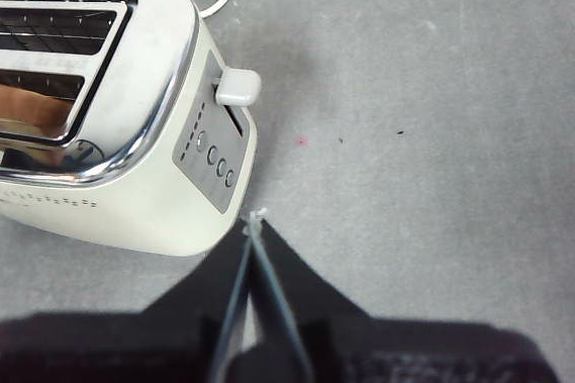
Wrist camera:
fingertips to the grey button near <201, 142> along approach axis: 16.5cm
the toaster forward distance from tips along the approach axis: 13.1cm
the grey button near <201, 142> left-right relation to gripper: Left
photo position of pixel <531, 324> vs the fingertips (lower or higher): Lower
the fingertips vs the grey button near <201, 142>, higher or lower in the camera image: Lower
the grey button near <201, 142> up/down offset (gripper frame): Down 3.9cm
